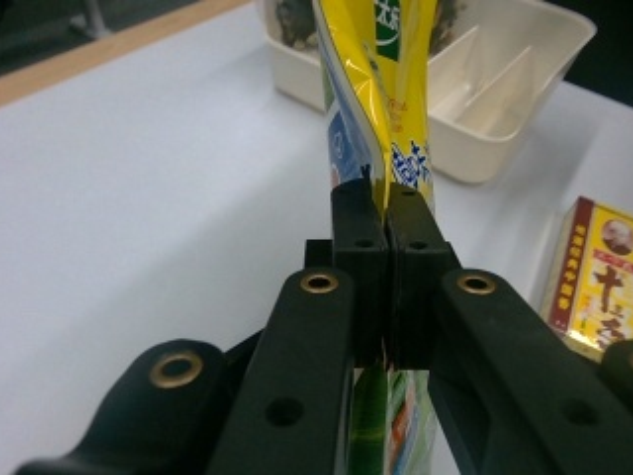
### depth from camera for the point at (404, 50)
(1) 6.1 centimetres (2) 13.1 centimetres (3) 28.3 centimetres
2

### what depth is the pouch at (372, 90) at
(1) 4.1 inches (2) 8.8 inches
1

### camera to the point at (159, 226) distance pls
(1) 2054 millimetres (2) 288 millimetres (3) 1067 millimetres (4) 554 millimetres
2

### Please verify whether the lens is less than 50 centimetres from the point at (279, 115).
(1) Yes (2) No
1

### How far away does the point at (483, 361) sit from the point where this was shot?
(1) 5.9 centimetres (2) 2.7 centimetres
1

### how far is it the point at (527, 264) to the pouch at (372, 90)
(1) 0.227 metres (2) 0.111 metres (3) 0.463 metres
1

